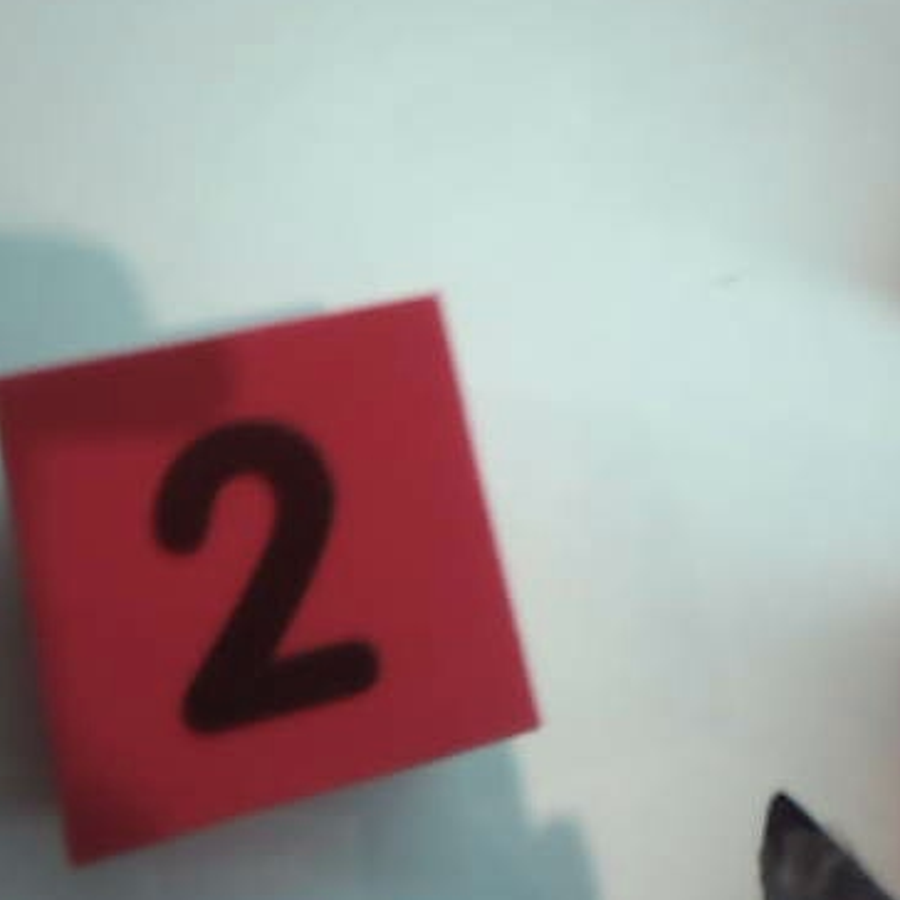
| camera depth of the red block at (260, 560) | 121 millimetres. |
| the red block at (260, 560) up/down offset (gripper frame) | Up: 4 millimetres. |
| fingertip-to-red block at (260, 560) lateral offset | Left: 12 millimetres. |
